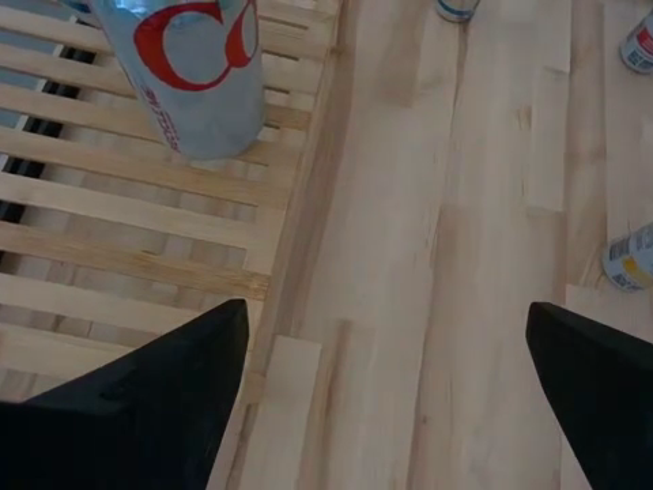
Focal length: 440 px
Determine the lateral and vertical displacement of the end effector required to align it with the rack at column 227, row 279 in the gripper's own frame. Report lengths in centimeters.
8cm left, then 4cm down
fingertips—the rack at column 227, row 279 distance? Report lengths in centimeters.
15cm
